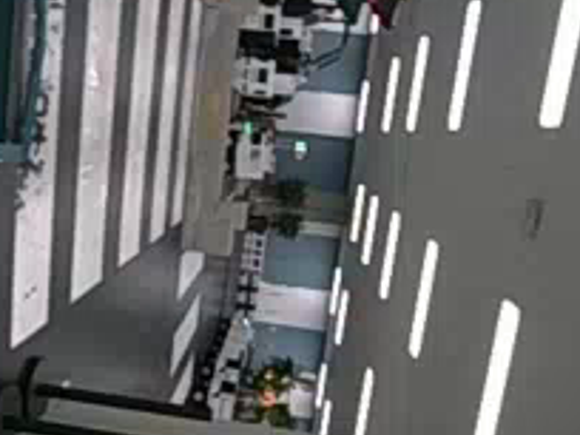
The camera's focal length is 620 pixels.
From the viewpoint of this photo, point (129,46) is 379.5 centimeters away.
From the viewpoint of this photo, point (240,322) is 1330.6 centimeters away.
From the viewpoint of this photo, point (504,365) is 430.0 centimeters away.
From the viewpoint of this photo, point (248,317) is 1436.5 centimeters away.
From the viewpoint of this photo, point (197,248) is 683.9 centimeters away.
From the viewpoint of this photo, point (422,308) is 660.7 centimeters away.
